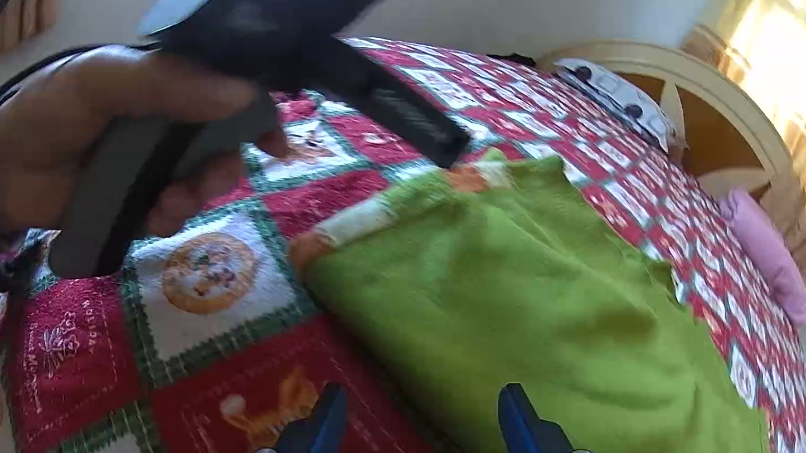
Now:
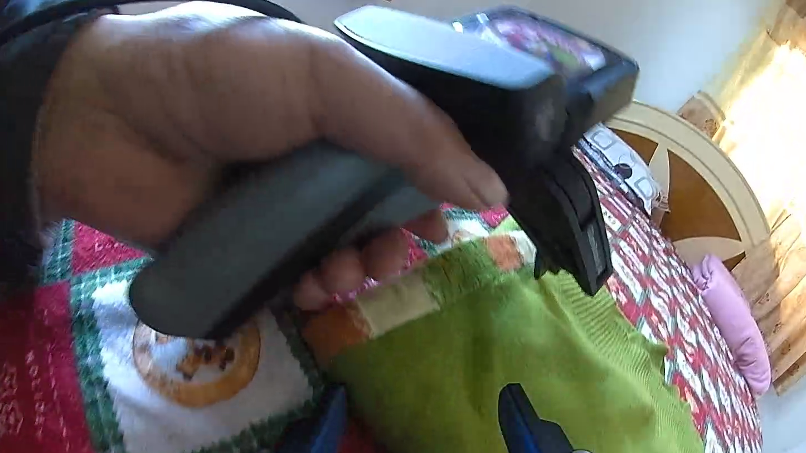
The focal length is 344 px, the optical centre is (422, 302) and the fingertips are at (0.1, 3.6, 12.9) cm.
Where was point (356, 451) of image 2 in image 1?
[338, 347]
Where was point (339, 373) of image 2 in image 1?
[315, 281]
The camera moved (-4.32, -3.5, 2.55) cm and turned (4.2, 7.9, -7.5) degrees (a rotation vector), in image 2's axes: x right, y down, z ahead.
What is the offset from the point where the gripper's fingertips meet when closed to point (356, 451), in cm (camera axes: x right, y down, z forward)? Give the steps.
Match in image 1: (338, 347)
Lens distortion: too large to triangulate
Estimated depth ≈ 11.0 cm
Right of the camera ≈ -2.3 cm
Down from the camera ≈ 5.2 cm
Offset = (right, down, depth) - fingertips = (-2.3, 5.2, 11.0) - (0.1, 3.6, 12.9) = (-2.4, 1.6, -1.9) cm
Is that point where the fingertips would close? maybe
